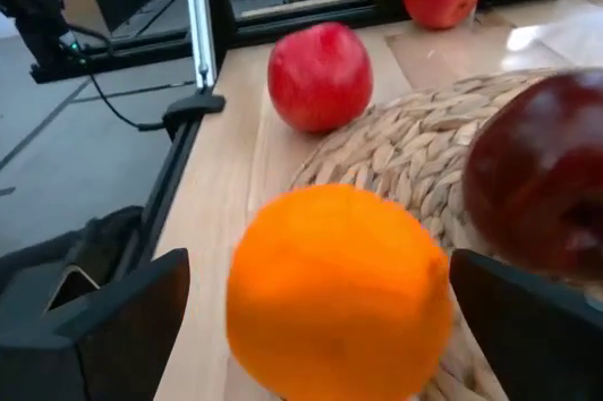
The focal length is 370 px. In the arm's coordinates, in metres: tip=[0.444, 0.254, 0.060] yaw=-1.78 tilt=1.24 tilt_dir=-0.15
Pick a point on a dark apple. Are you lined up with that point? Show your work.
Dark apple: pixel (571, 179)
Where the gripper would land if lowered straight down: (327, 260)
Error right in the image ~ 0.080 m
Error up in the image ~ 0.020 m
Image right, in the arm's axes = (cos(yaw), sin(yaw)) = (cos(-1.78), sin(-1.78)) = (-0.208, -0.978)
Image up, in the arm's axes = (-sin(yaw), cos(yaw)) = (0.978, -0.208)
Move = error right * image right + error up * image up = 0.080 * (-0.208, -0.978) + 0.020 * (0.978, -0.208) = (0.003, -0.082) m
New position = tip + move = (0.444, 0.254) + (0.003, -0.082) = (0.447, 0.172) m
Distance to move = sqrt(0.003**2 + (-0.082)**2) = 0.082 m
Lined up (within 0.02 m)? 0.082 >= 0.02, so no
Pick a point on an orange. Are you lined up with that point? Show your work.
Orange: pixel (334, 293)
Where the gripper would land if lowered straight down: (327, 260)
Error right in the image ~ 0.002 m
Error up in the image ~ -0.017 m
Image right, in the arm's axes = (cos(yaw), sin(yaw)) = (cos(-1.78), sin(-1.78)) = (-0.208, -0.978)
Image up, in the arm's axes = (-sin(yaw), cos(yaw)) = (0.978, -0.208)
Move = error right * image right + error up * image up = 0.002 * (-0.208, -0.978) + (-0.017) * (0.978, -0.208) = (-0.017, 0.002) m
New position = tip + move = (0.444, 0.254) + (-0.017, 0.002) = (0.427, 0.256) m
Distance to move = sqrt((-0.017)**2 + 0.002**2) = 0.017 m
Lined up (within 0.02 m)? 0.017 < 0.02, so yes
